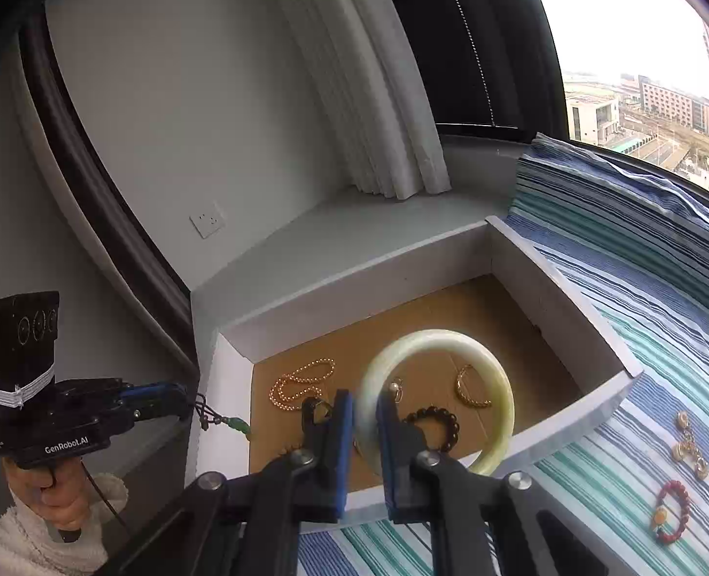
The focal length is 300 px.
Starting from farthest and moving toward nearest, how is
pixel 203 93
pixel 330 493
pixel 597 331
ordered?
pixel 203 93 → pixel 597 331 → pixel 330 493

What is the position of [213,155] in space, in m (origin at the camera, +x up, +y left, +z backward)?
(0.409, 0.421, -0.767)

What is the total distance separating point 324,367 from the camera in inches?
17.46

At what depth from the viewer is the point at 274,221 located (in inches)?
37.44

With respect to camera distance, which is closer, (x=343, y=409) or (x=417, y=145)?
(x=343, y=409)

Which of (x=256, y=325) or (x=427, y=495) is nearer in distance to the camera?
(x=427, y=495)

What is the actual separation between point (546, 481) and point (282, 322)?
0.426 m

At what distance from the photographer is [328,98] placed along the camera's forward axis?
74.5 cm

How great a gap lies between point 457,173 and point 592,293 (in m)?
0.487

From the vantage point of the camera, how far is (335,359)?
1.473 ft

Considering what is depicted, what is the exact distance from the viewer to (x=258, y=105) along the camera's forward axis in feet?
2.504

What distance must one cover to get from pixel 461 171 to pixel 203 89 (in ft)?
2.549

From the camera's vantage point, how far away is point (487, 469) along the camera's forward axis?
0.106m

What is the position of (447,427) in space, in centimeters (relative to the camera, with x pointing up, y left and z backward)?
(-15.8, -10.7, -30.4)

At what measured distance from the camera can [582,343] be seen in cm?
25.0

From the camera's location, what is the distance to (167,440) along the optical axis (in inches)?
51.92

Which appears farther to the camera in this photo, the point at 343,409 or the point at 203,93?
the point at 203,93

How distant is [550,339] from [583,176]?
1.120 feet

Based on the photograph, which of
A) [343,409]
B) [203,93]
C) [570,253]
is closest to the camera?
[343,409]

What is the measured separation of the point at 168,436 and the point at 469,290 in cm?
173.1

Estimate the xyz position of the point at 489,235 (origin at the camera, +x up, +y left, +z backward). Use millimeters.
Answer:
(84, -206, -422)

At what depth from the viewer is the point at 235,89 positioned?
0.706m

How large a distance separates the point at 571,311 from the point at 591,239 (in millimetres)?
300
